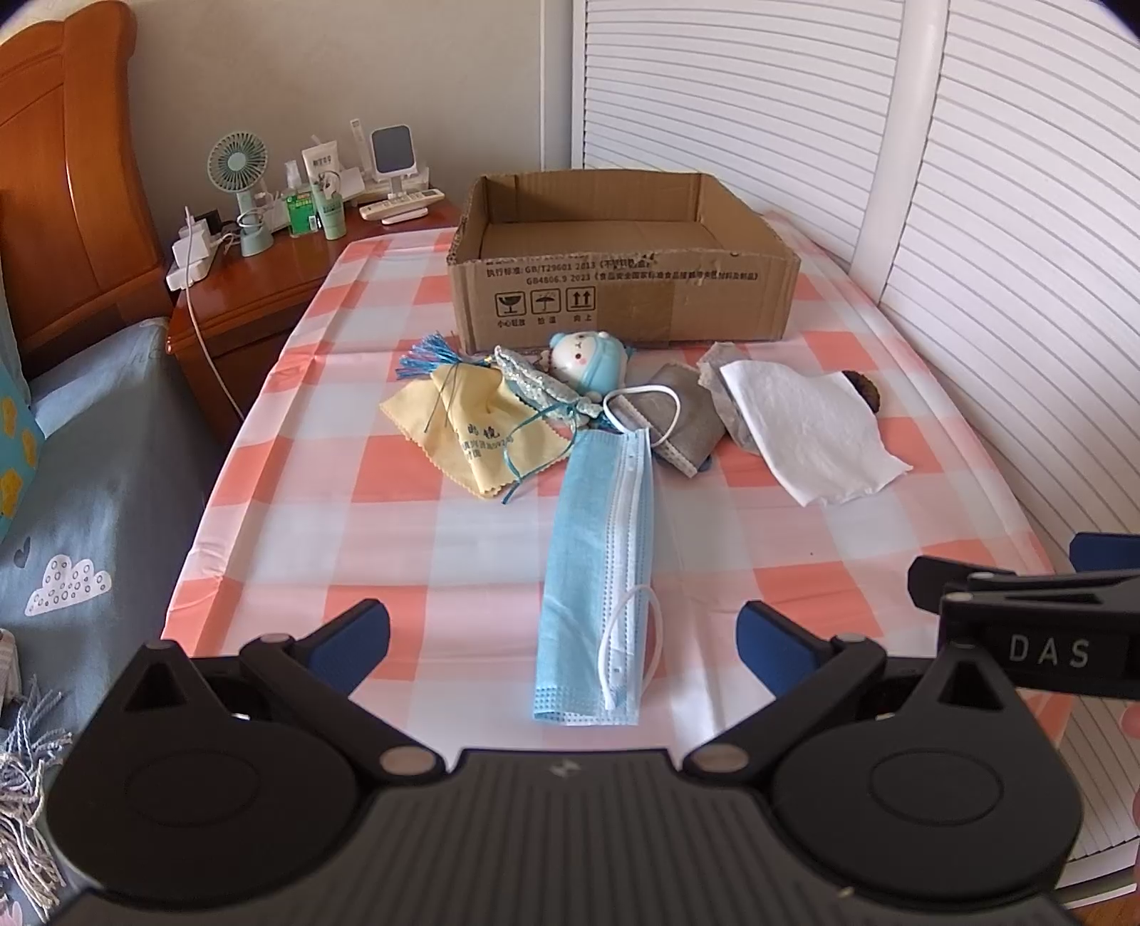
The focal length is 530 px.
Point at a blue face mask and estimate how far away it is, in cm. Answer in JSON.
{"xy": [599, 560], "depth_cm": 23.8}
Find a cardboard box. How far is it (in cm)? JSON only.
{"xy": [635, 255], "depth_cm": 33.4}
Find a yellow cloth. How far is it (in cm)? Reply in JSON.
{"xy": [461, 413], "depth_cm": 31.2}
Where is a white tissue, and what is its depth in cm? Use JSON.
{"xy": [813, 429], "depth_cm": 30.0}
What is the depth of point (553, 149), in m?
1.01
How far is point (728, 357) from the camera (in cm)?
33.1
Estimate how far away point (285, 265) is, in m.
0.66
